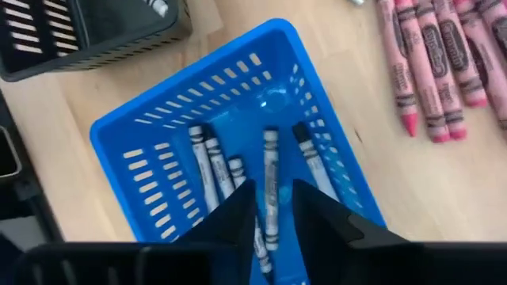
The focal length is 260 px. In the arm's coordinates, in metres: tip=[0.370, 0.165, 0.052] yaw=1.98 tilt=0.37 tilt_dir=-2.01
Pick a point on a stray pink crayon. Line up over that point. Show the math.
Stray pink crayon: at (460, 58)
Going straight down, the gripper lands at: (290, 166)
Gap right in the picture ≈ 0.089 m
Gap up in the picture ≈ 0.063 m
Picture right, in the arm's axes = (cos(yaw), sin(yaw)) = (cos(1.98), sin(1.98)) = (-0.398, 0.917)
Picture up, in the arm's axes = (-sin(yaw), cos(yaw)) = (-0.917, -0.398)
Move = gap right × picture right + gap up × picture up = 0.089 × (-0.398, 0.917) + 0.063 × (-0.917, -0.398) = (-0.093, 0.057) m
New position = tip + move = (0.370, 0.165) + (-0.093, 0.057) = (0.277, 0.222) m
Length of the move = √((-0.093)² + 0.057²) = 0.109 m
Lined up before moving (within 0.02 m)? 0.109 ≥ 0.02, so no
